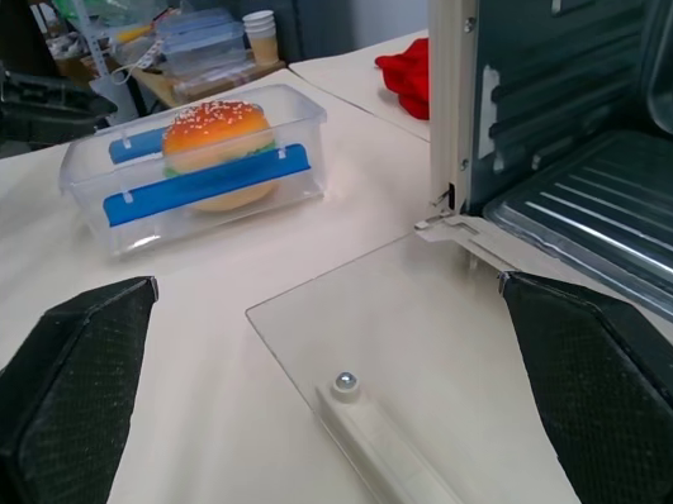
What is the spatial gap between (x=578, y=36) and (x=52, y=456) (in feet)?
1.12

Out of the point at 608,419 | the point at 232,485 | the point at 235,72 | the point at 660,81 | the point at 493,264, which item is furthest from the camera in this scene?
the point at 235,72

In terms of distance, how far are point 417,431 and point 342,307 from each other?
0.10 meters

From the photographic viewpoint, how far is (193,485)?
0.23 m

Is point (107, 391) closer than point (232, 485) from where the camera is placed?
Yes

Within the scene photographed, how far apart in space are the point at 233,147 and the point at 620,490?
0.33m

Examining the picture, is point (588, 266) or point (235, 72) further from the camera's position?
point (235, 72)

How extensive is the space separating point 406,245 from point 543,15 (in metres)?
0.16

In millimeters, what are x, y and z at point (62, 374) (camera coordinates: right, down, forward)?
(-35, 16, 62)

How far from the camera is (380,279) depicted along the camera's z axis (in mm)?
328

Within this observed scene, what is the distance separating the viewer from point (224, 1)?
3.812ft

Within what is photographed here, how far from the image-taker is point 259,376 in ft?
0.90

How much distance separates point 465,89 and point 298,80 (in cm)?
43.0

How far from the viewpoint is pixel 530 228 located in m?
0.30

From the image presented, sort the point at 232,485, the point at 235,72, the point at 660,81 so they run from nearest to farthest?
the point at 232,485 → the point at 660,81 → the point at 235,72

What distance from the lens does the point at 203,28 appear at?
1142 millimetres

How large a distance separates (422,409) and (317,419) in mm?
51

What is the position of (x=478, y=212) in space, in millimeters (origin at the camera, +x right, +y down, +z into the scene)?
(91, -26, 329)

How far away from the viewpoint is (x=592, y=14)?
1.000 feet

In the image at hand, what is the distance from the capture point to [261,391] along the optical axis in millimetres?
266

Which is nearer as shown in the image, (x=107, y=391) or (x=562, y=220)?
(x=107, y=391)

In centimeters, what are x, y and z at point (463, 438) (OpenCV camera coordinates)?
(5.7, 8.4, 22.8)

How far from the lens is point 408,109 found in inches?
20.92
